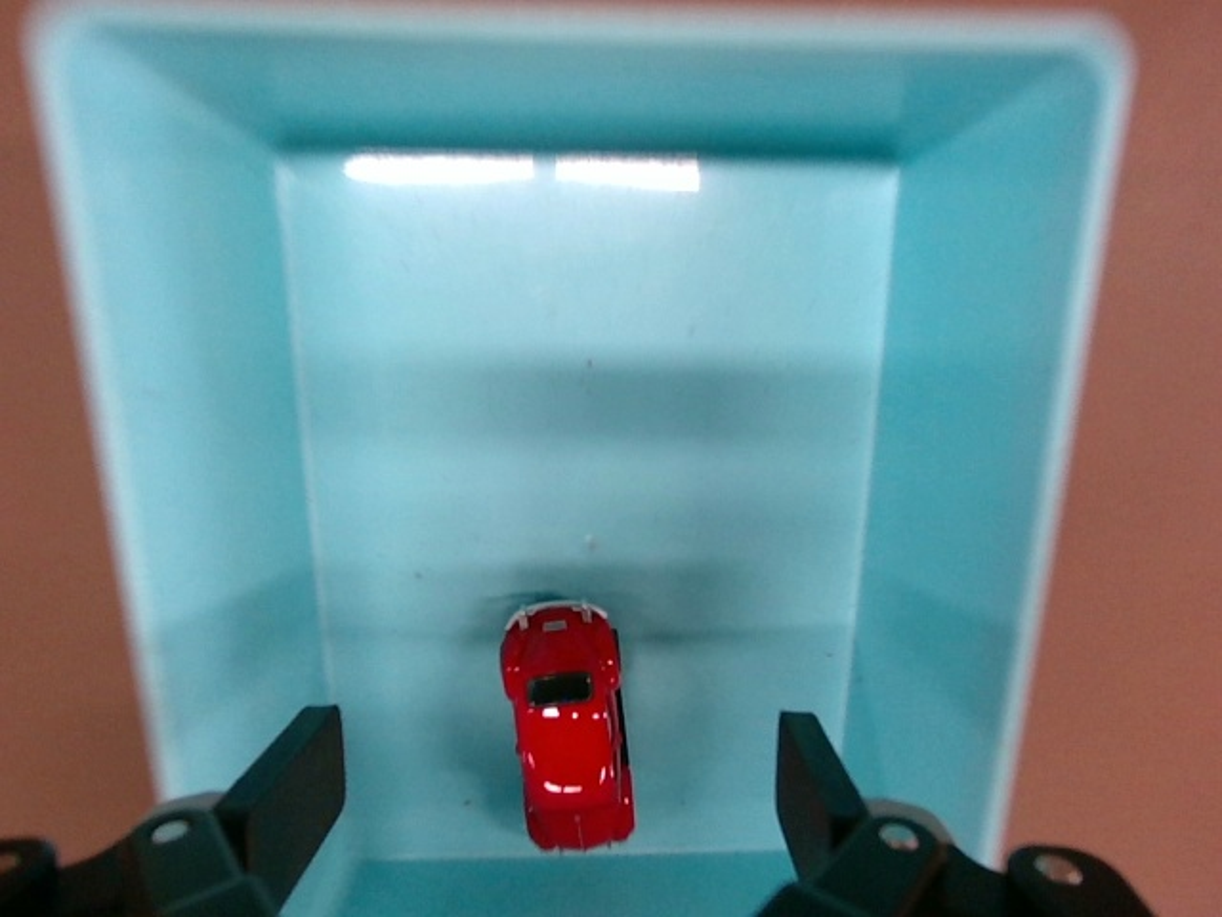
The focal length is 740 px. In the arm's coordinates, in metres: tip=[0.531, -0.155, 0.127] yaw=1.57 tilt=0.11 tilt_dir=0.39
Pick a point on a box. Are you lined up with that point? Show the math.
Box: pixel (193, 381)
Spot straight below the gripper: (570, 538)
Gap right in the image ≈ -0.106 m
Gap up in the image ≈ 0.072 m
Image right, in the arm's axes = (cos(yaw), sin(yaw)) = (cos(1.57), sin(1.57)) = (0.001, 1.000)
Image up, in the arm's axes = (-sin(yaw), cos(yaw)) = (-1.000, 0.001)
Move = gap right × image right + gap up × image up = -0.106 × (0.001, 1.000) + 0.072 × (-1.000, 0.001) = (-0.072, -0.106) m
New position = tip + move = (0.531, -0.155) + (-0.072, -0.106) = (0.459, -0.261) m
Length of the move = √((-0.072)² + (-0.106)²) = 0.128 m
Lined up (within 0.02 m)? 0.128 ≥ 0.02, so no
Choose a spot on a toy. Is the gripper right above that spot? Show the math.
Toy: pixel (568, 726)
Spot straight below the gripper: (570, 538)
Gap right in the image ≈ -0.002 m
Gap up in the image ≈ -0.057 m
Image right, in the arm's axes = (cos(yaw), sin(yaw)) = (cos(1.57), sin(1.57)) = (0.001, 1.000)
Image up, in the arm's axes = (-sin(yaw), cos(yaw)) = (-1.000, 0.001)
Move = gap right × image right + gap up × image up = -0.002 × (0.001, 1.000) + (-0.057) × (-1.000, 0.001) = (0.057, -0.002) m
New position = tip + move = (0.531, -0.155) + (0.057, -0.002) = (0.588, -0.157) m
Length of the move = √(0.057² + (-0.002)²) = 0.057 m
Lined up (within 0.02 m)? 0.057 ≥ 0.02, so no
